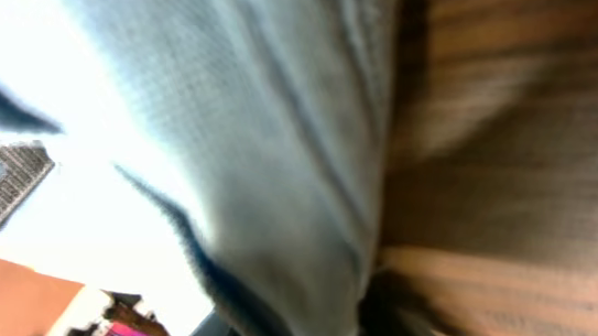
> By how much, and which way, is the grey garment @ (210, 71) off to the side of the gripper in millimeters? No need to be exact.
left 16
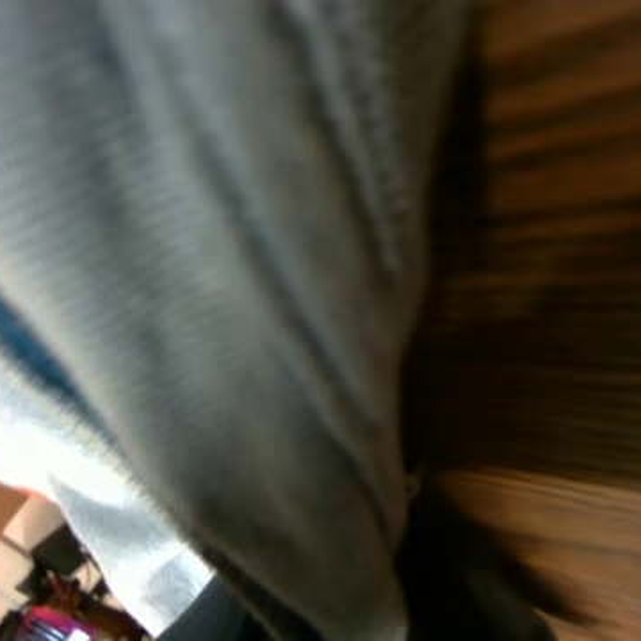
> By how much, and which way, is the grey garment @ (154, 154) off to the side of the gripper in millimeters? No need to be exact.
left 18
